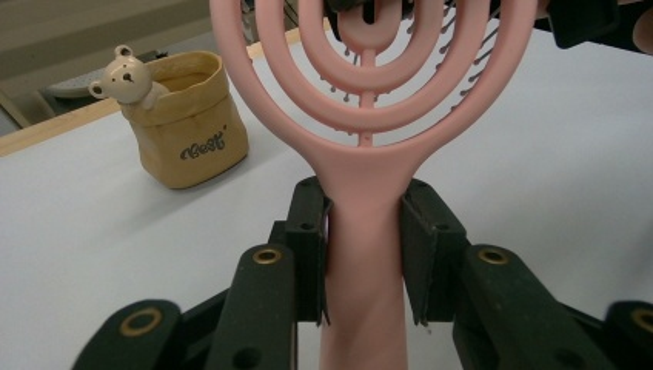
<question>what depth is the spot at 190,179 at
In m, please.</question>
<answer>0.255</answer>
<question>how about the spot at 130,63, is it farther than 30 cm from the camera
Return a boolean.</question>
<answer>false</answer>
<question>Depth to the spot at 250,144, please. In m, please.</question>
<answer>0.299</answer>
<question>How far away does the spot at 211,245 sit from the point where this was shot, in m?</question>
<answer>0.223</answer>
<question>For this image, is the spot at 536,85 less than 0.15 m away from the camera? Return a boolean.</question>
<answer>false</answer>
